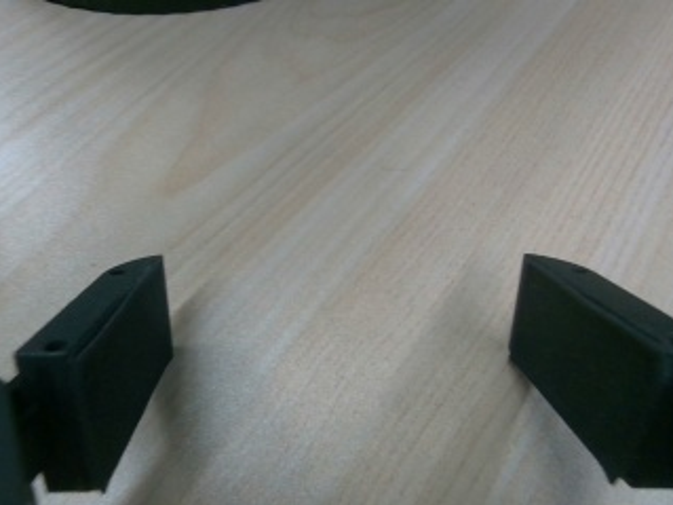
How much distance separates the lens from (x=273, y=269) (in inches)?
4.44

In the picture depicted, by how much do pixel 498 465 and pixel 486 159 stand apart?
0.267ft

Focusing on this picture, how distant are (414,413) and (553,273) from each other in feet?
0.134

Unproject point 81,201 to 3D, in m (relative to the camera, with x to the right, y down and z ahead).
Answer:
(-0.069, -0.014, 0.119)

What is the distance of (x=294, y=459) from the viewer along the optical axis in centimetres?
9.2

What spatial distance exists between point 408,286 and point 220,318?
0.150 ft

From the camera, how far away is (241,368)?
0.329 ft

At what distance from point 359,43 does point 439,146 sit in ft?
0.166

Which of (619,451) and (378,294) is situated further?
(378,294)

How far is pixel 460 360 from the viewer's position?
10.5 cm

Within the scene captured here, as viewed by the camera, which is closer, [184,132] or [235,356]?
[235,356]

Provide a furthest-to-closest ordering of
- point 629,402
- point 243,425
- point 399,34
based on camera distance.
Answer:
point 399,34 > point 243,425 > point 629,402

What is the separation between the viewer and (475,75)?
0.501 feet

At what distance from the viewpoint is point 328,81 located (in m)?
0.147

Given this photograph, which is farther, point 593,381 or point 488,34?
point 488,34

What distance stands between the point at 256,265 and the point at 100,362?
0.172 ft

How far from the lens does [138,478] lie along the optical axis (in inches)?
3.47

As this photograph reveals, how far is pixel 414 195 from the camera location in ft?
0.416

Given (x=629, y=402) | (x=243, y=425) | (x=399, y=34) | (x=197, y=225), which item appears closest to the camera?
(x=629, y=402)

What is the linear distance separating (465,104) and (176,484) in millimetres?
130

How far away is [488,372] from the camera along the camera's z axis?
104mm

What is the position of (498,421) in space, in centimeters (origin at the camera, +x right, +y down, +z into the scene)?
(3.4, 3.6, 9.9)

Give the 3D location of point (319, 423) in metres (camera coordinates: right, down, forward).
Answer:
(-0.004, 0.036, 0.096)
